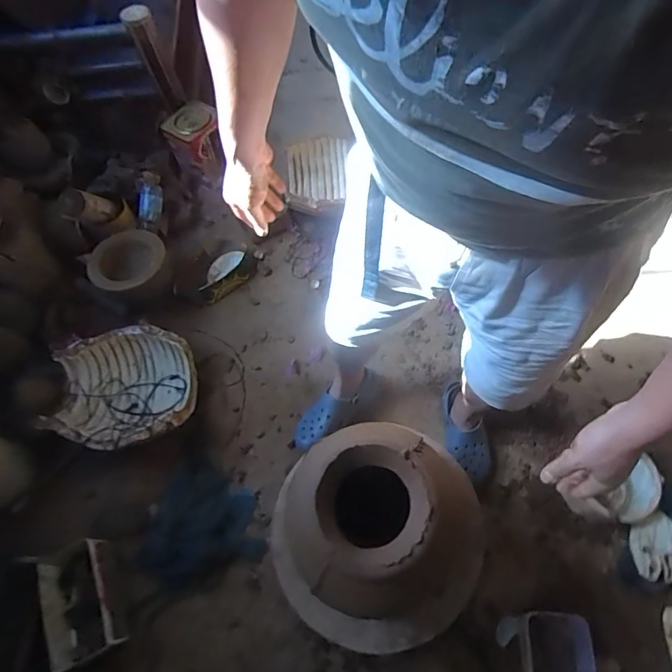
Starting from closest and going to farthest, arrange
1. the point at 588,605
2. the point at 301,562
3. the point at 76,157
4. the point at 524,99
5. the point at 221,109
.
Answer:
the point at 524,99, the point at 221,109, the point at 301,562, the point at 588,605, the point at 76,157

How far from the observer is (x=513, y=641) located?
978 mm

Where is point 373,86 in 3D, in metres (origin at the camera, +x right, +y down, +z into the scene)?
(0.023, -0.153, 0.272)

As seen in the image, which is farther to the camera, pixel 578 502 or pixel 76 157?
pixel 76 157

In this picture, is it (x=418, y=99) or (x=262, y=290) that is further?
(x=262, y=290)

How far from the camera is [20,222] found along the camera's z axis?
139.4 centimetres

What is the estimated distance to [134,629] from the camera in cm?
103.4

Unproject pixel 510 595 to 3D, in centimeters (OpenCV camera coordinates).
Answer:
(39.5, 58.6, 101.2)

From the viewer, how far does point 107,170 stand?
1442 millimetres

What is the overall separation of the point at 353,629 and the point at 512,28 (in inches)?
33.89

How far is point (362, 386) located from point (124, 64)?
125.8cm

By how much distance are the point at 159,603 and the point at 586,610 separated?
0.96 metres

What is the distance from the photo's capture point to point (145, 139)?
151.3 cm

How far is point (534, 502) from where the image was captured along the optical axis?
3.599ft

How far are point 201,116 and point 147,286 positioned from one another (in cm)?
62.3

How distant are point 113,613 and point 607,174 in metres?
1.23

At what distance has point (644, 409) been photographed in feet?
1.42

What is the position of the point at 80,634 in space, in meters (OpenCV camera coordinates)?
(-0.565, 0.663, 1.059)

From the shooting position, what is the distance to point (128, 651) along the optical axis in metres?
1.01

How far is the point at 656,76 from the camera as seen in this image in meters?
0.16

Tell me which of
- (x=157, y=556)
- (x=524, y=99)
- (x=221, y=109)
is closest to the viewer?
(x=524, y=99)

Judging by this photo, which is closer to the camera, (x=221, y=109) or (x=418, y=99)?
(x=418, y=99)

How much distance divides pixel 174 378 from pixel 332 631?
2.580 feet
